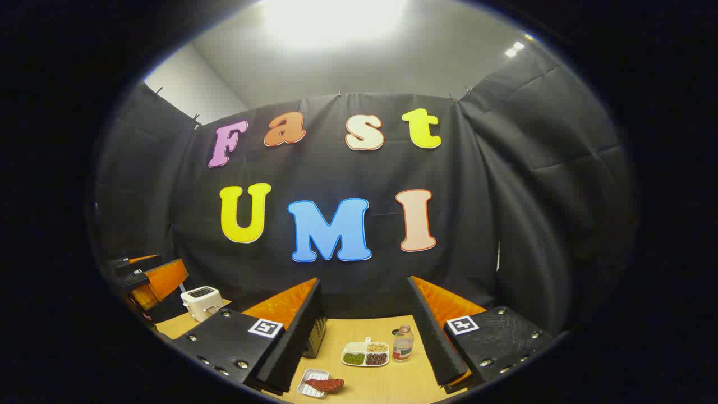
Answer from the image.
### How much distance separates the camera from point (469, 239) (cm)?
Point (469, 239) sits about 70 cm away.

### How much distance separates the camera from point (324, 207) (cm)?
Point (324, 207) sits about 75 cm away.

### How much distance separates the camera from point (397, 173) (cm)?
Point (397, 173) sits about 78 cm away.

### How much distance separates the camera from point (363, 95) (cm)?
Point (363, 95) sits about 88 cm away.

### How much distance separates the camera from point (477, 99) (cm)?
Point (477, 99) sits about 71 cm away.

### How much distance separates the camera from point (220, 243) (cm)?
Point (220, 243) sits about 69 cm away.

